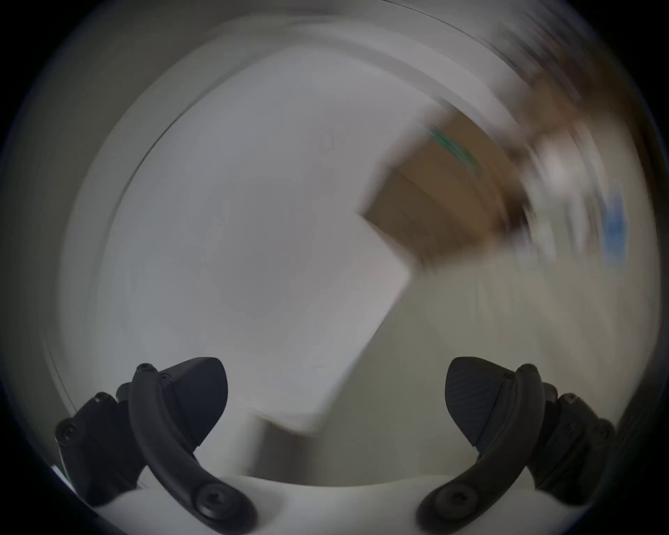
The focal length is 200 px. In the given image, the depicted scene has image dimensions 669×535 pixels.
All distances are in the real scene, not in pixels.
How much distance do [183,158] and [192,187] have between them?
0.369m

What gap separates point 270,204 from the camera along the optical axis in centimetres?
117.6

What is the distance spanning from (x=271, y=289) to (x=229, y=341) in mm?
483

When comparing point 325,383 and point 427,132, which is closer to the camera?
point 427,132

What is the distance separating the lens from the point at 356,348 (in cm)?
114.8

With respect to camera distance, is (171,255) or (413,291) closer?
(413,291)

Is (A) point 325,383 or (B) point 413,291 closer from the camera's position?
(B) point 413,291

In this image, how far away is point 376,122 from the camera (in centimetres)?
119.2

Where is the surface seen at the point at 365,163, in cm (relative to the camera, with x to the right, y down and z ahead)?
(20.7, -69.2, 118.6)

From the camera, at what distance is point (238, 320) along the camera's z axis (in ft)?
3.784

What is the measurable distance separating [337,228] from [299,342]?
736 mm

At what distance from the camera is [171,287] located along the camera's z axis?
3.777 feet

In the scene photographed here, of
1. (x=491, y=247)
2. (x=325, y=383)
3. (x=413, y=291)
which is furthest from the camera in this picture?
(x=325, y=383)

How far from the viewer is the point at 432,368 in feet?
1.645

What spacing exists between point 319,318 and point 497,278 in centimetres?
94.7

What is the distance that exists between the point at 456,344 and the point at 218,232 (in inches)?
55.12

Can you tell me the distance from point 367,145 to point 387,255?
783 millimetres

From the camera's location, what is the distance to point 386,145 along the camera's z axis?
1.190m

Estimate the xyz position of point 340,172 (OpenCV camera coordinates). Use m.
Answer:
(0.038, -0.618, 1.183)

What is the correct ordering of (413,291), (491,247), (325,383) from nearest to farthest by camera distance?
(491,247)
(413,291)
(325,383)

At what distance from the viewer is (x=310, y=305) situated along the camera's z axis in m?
1.158

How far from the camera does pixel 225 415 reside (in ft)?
3.681

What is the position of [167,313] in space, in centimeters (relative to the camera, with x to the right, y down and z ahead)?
(-129.2, 35.1, 114.4)
